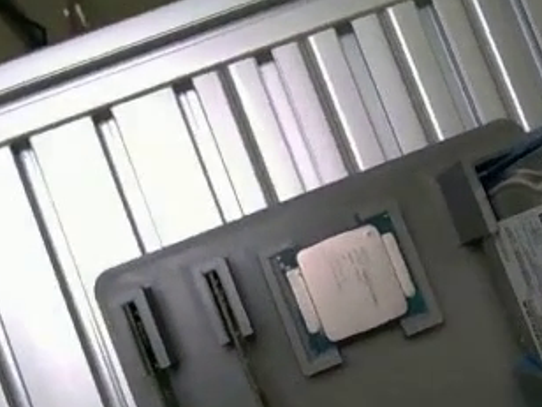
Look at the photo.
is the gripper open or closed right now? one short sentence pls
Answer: I can't tell, as no gripper fingers are clearly visible in the photo.
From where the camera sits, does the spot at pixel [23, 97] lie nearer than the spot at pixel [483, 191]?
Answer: no
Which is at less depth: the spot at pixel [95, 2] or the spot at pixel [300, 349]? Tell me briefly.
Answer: The spot at pixel [300, 349] is closer to the camera.
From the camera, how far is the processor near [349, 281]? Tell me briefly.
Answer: 0.29m or so.
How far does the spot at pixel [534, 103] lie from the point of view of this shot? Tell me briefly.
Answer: That's 0.33m.
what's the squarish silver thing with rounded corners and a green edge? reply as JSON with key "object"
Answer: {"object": "processor"}
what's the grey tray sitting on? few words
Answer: a ribbed metal surface
